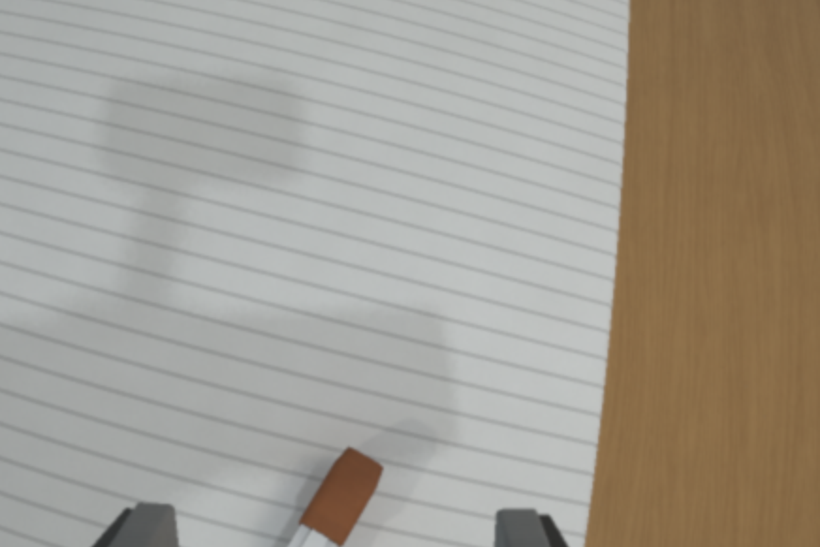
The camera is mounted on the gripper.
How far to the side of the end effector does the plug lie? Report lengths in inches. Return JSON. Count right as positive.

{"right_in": -0.3}

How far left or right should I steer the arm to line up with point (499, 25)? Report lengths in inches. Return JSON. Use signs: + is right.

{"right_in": 2.1}

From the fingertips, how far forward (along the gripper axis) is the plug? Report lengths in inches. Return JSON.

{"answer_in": 2.8}

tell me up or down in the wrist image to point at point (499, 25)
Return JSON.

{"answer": "up"}

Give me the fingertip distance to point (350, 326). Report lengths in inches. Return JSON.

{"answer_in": 4.7}

